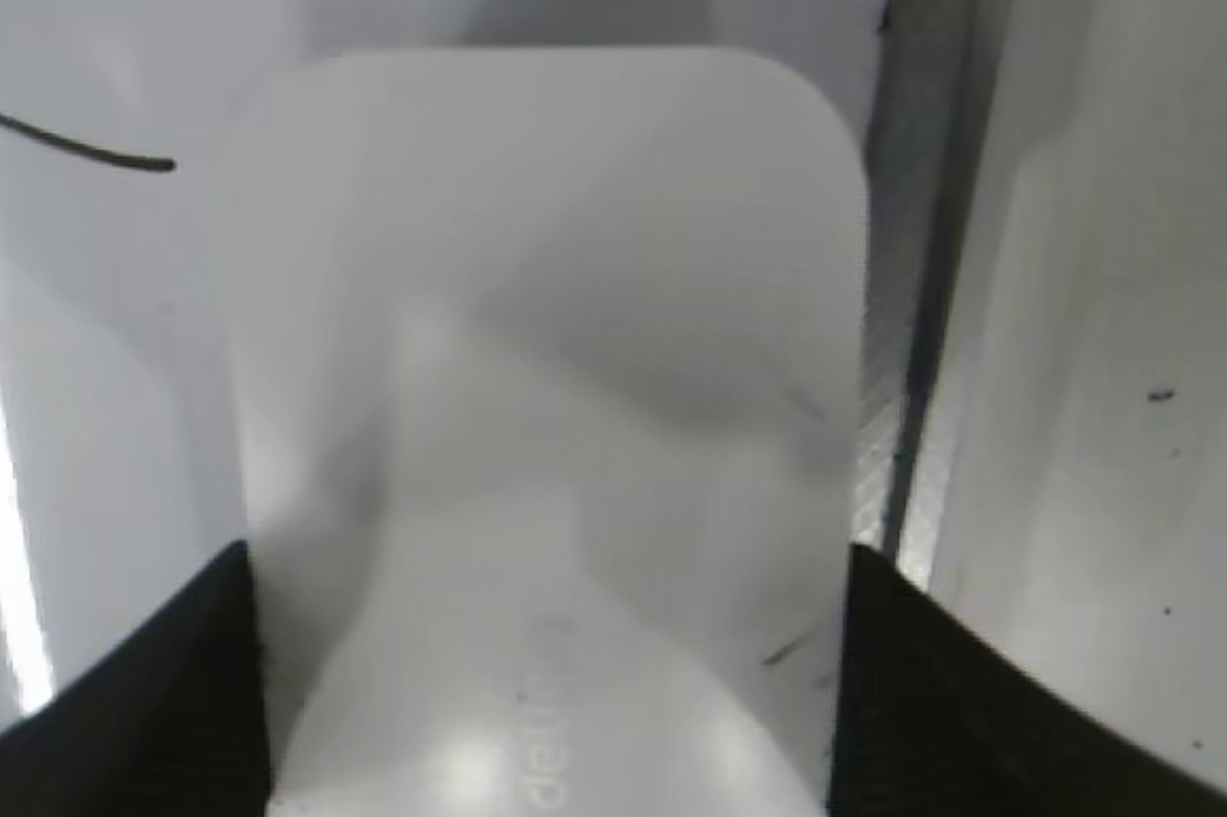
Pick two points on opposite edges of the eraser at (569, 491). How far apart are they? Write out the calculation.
Real size ≈ 6.0 cm
Edge pixels: (246, 491), (850, 491)
Size in pixels = 850 − 246 = 604 px
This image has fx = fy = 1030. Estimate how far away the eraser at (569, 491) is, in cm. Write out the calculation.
Depth = focal length × real size / size in pixels = 1030 × 6.0 / 604 = 10.2 cm
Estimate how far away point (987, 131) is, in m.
0.131
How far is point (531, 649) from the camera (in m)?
0.105
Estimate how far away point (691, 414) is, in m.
0.100
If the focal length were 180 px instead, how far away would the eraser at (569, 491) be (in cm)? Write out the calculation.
Depth = focal length × real size / size in pixels = 180 × 6.0 / 604 = 1.8 cm
